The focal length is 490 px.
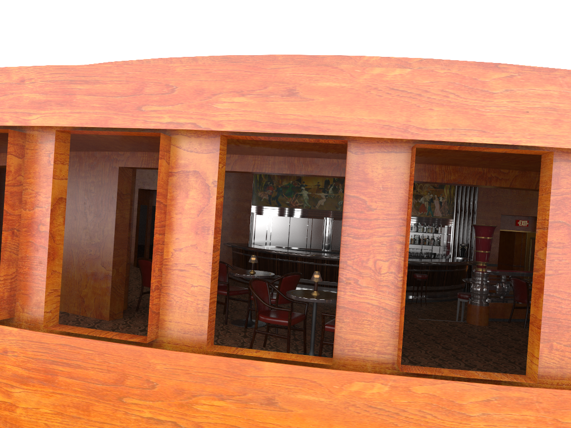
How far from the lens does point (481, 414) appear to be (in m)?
3.02

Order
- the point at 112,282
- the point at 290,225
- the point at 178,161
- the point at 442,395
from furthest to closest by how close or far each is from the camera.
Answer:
the point at 290,225 > the point at 112,282 > the point at 178,161 > the point at 442,395

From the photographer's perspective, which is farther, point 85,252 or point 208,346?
point 85,252

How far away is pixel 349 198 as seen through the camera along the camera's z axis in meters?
3.30

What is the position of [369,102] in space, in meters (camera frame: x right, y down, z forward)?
(0.52, -0.73, 3.07)

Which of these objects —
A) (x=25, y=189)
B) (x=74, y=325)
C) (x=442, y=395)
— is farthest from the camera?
(x=74, y=325)

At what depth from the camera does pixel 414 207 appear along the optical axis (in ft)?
50.3

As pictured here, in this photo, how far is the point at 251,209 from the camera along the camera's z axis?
15093mm

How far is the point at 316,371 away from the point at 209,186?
1435 millimetres

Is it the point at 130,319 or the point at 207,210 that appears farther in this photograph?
the point at 130,319

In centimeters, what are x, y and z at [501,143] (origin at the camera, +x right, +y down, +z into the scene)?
(131, -47, 300)

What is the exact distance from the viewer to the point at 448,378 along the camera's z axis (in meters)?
3.24

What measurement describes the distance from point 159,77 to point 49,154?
3.80 feet

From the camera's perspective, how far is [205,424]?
323cm

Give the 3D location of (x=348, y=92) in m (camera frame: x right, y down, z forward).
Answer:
(0.39, -0.80, 3.08)

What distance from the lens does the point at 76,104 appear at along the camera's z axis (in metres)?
3.46

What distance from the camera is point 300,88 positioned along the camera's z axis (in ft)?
10.3

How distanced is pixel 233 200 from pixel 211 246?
1150 centimetres

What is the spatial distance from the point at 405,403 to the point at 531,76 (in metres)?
2.14

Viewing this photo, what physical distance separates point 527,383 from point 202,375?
212cm

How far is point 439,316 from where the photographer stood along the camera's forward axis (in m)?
10.8

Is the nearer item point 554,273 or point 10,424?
point 554,273

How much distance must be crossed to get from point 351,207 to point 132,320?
176 inches
